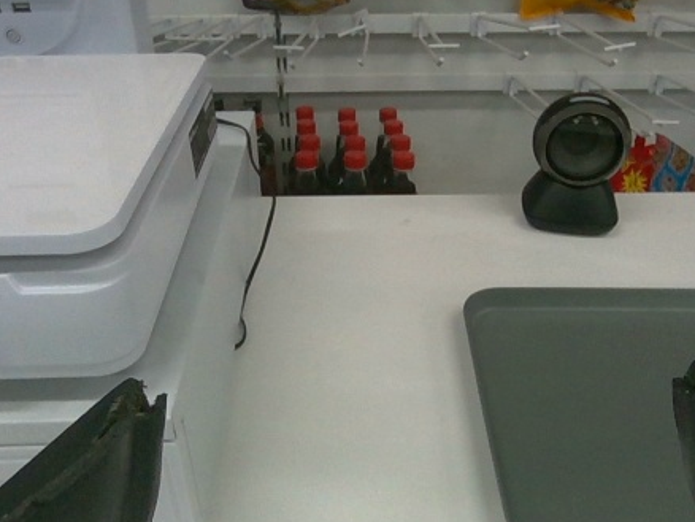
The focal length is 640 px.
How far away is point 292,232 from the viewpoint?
652 millimetres

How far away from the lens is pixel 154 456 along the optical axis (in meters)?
0.106

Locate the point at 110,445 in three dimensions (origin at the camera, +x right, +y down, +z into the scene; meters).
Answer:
(-0.032, 0.025, 0.087)

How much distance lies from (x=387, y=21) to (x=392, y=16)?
0.034 feet

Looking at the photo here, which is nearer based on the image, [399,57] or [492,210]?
[492,210]

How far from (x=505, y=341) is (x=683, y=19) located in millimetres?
833

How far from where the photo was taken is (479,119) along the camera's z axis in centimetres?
113.3

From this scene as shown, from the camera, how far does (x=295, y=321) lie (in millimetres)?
525

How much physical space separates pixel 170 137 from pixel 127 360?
13.8cm

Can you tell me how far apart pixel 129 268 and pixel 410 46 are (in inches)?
34.73

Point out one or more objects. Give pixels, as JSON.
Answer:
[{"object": "white cash register", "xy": [10, 219]}, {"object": "silver tray", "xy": [629, 426]}]

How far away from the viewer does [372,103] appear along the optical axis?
1105 mm

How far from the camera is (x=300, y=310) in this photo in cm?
53.9

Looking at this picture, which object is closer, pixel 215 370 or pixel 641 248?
pixel 215 370

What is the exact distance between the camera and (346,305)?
1.791 feet

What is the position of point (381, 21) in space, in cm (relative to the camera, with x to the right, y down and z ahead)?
(5.6, -38.7, 102.7)

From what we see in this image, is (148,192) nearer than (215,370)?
Yes

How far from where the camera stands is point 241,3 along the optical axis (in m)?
1.018
